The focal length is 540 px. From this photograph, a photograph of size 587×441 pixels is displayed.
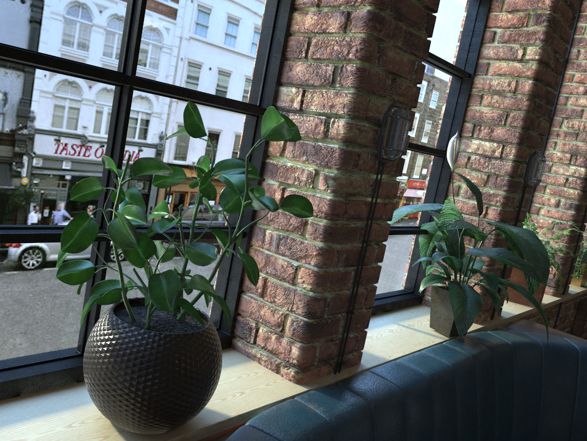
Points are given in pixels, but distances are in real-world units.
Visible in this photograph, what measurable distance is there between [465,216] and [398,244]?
0.34m

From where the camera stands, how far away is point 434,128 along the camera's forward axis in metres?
2.30

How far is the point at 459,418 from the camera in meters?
1.80

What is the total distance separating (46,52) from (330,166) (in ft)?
2.27

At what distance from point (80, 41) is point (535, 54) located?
6.04 feet

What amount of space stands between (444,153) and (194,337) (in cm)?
164

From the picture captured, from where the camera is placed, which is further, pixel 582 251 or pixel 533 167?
pixel 582 251

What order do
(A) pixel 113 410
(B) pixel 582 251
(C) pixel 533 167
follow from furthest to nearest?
(B) pixel 582 251 → (C) pixel 533 167 → (A) pixel 113 410

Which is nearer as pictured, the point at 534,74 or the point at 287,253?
the point at 287,253

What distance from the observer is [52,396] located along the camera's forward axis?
3.60 feet

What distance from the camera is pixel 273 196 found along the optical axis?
1456mm

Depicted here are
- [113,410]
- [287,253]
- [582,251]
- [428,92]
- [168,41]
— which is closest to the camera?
[113,410]

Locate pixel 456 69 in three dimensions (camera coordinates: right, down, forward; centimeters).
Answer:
(66, -62, 225)

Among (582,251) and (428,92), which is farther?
(582,251)

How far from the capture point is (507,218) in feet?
7.71

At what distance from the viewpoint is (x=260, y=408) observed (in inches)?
49.2

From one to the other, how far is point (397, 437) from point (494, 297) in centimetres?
72

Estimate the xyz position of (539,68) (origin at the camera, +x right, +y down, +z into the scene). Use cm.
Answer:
(97, -60, 222)

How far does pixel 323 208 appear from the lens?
1.36 metres

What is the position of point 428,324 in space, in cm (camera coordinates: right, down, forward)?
(53, 41, 220)

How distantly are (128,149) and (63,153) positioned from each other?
16 centimetres

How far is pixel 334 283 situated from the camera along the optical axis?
4.67 ft

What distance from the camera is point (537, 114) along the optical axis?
2.33 metres
